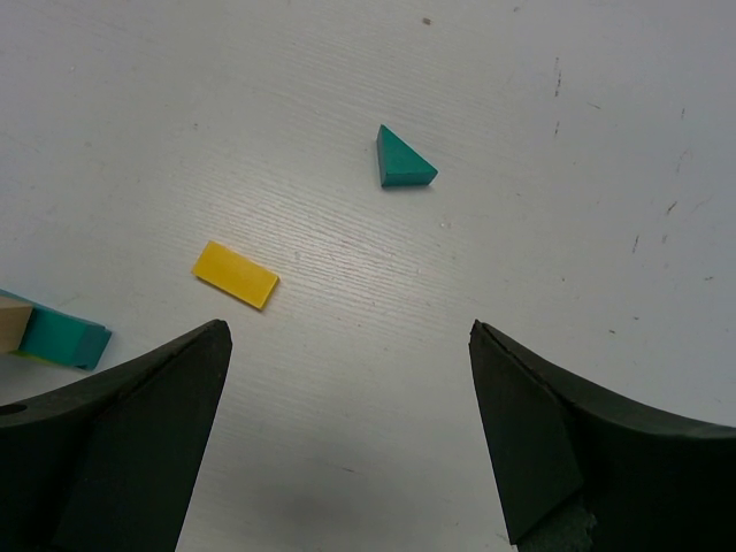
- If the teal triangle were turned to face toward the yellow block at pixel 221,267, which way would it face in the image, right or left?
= left
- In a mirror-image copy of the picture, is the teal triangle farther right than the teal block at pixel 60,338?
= no
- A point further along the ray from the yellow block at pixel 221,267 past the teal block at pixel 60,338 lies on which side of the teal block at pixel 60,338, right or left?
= left
